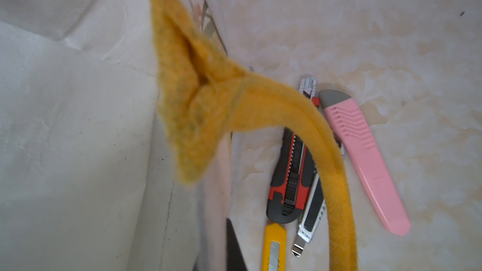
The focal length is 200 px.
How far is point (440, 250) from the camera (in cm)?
20.9
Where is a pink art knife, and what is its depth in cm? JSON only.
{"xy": [343, 113], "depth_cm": 23.0}
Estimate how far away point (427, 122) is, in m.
0.23
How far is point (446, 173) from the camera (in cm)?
21.8
